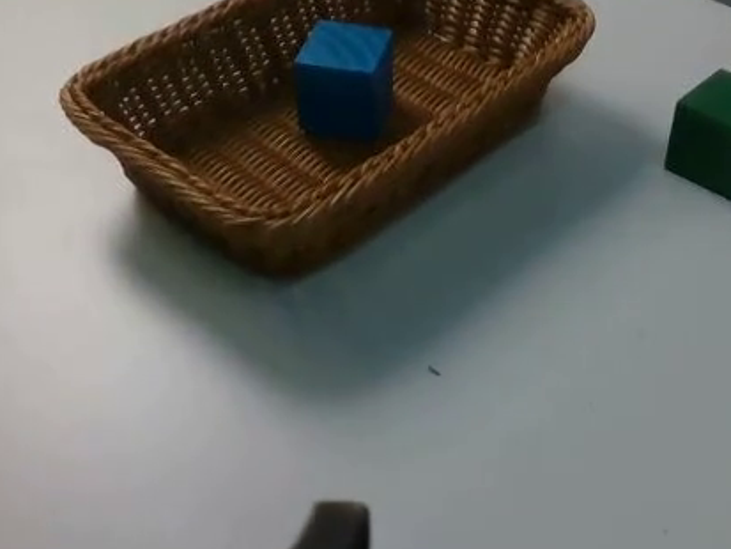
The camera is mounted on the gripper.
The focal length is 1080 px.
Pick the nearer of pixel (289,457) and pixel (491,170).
pixel (289,457)
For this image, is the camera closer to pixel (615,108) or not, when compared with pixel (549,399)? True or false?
false
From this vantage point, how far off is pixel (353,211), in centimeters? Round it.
approximately 60 centimetres
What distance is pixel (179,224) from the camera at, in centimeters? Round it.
approximately 64 centimetres
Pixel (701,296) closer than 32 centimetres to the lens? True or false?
false
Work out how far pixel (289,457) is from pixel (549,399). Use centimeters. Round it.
approximately 13 centimetres
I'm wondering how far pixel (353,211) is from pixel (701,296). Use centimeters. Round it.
approximately 20 centimetres
